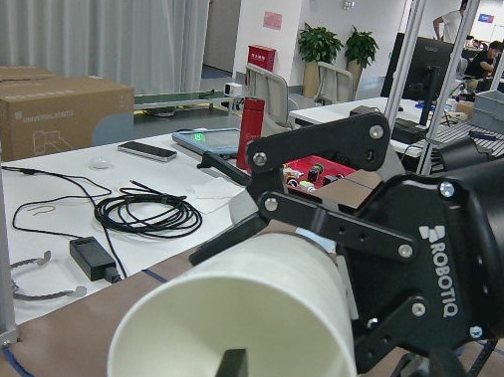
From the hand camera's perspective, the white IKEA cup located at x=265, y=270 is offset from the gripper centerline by 0.040 m up.
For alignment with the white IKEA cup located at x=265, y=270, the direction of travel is left.
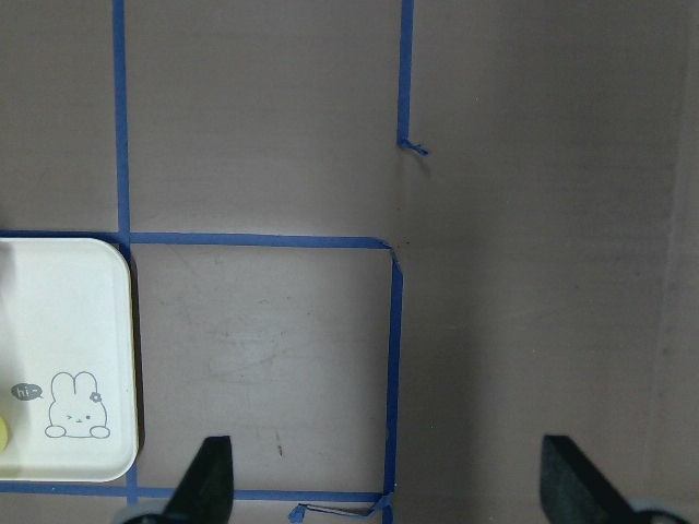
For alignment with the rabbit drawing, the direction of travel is left.
